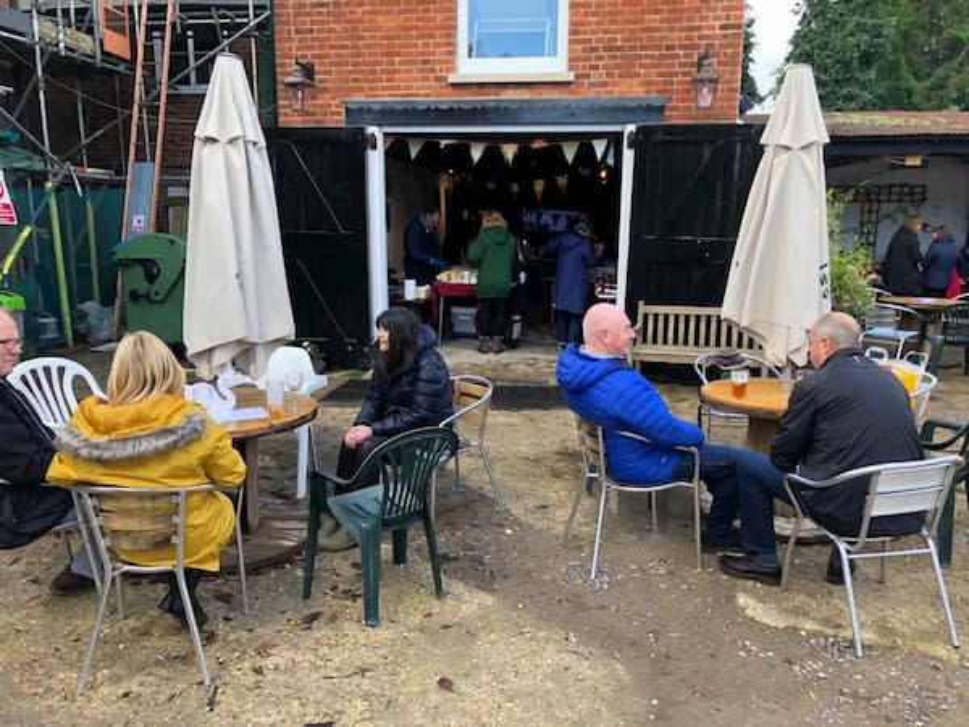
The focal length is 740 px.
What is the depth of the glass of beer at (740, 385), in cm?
408.2
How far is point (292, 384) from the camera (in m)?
4.012
